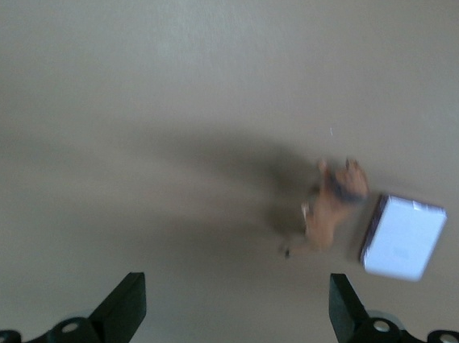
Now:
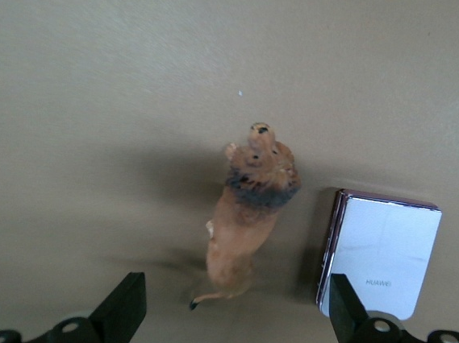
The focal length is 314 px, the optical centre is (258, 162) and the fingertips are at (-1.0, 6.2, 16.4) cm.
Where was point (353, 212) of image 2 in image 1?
[390, 211]
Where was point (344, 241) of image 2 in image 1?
[382, 226]
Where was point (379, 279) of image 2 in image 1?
[401, 252]
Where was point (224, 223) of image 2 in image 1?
[323, 208]
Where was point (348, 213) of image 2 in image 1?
[387, 212]
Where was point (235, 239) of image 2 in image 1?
[329, 218]
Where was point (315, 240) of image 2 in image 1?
[363, 223]
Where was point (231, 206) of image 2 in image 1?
[328, 199]
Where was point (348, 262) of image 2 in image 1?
[382, 239]
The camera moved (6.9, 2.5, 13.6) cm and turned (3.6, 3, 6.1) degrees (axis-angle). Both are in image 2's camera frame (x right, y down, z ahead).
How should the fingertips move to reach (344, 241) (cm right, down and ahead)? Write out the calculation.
In image 1: (382, 226)
Lens distortion: small, but there's too little parallax to triangulate reliably
Depth: about 20.4 cm
Right of the camera = (x - centre x) * depth / focal length = (344 - 258) * 20.4 / 314 = 5.6 cm
Down from the camera = (y - centre y) * depth / focal length = (241 - 162) * 20.4 / 314 = 5.1 cm
From the fingertips = (right, down, depth) - fingertips = (5.6, 5.1, 20.4) - (-1.0, 6.2, 16.4) = (6.6, -1.1, 4.0) cm
Would the fingertips close on that exact spot? no
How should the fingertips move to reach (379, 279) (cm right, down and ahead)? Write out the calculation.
In image 1: (401, 252)
Lens distortion: small
Corrected for the turn = (401, 252) rotated by (-3.6, -3, -6.1) degrees = (394, 256)
Disparity in y = 256 - 279 = -23 px
Pixels from centre = 256 - 162 = 94 px
Depth = (focal length * move down - pixels from centre * move ahead) / disparity = (314 * 2.5 - 94 * 13.6) / (-23) = (785 - 1278.4) / (-23) = -493.4 / (-23) = 21.5 cm
Right of the camera = (x - centre x) * depth / focal length = (379 - 258) * 21.5 / 314 = 8.3 cm
Down from the camera = (y - centre y) * depth / focal length = (279 - 162) * 21.5 / 314 = 8.0 cm
From the fingertips = (right, down, depth) - fingertips = (8.3, 8.0, 21.5) - (-1.0, 6.2, 16.4) = (9.3, 1.8, 5.1) cm
Would the fingertips close on that exact spot? no
